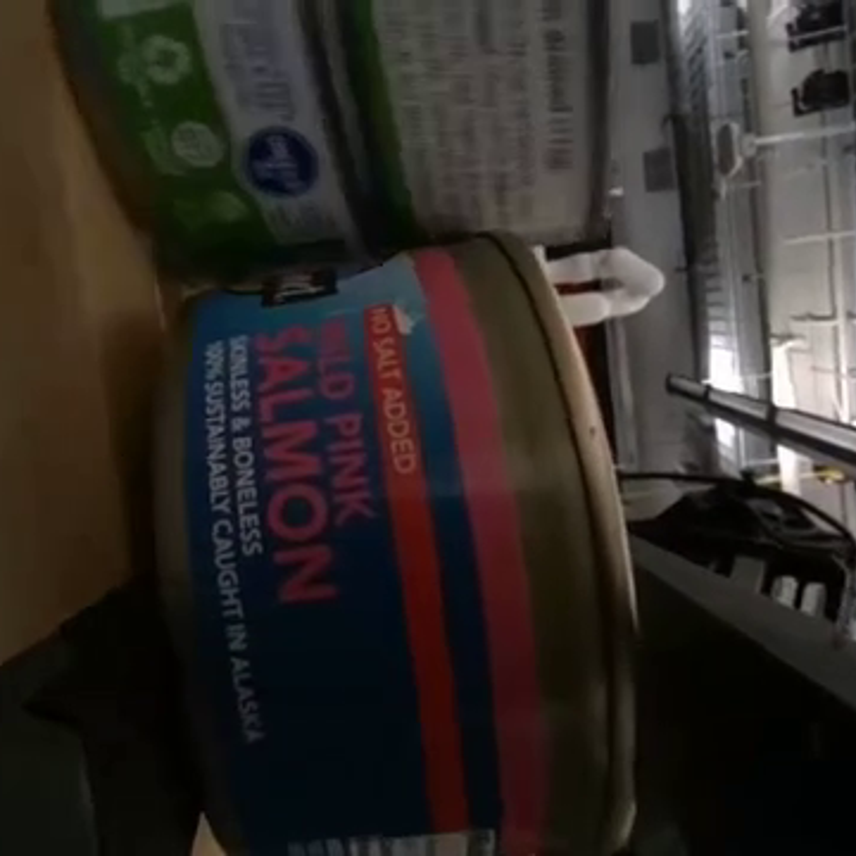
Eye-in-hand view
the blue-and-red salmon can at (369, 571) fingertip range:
3.6 centimetres
